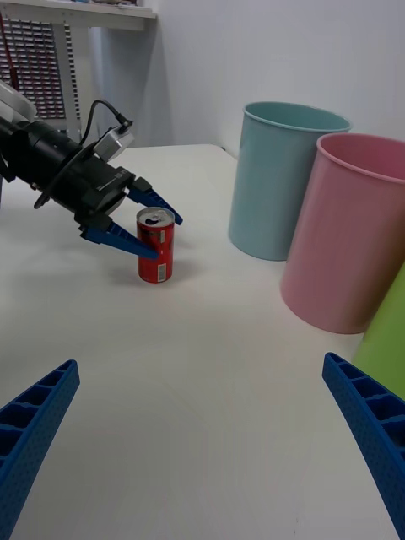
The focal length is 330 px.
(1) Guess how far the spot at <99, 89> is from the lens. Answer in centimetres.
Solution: approx. 195.6cm
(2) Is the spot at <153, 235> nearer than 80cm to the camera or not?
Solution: yes
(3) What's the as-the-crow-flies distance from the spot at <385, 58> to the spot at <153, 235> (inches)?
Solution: approx. 17.0in
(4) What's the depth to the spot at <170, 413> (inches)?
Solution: approx. 12.8in
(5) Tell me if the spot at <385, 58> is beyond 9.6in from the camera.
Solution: yes
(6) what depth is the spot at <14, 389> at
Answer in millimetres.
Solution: approx. 325mm
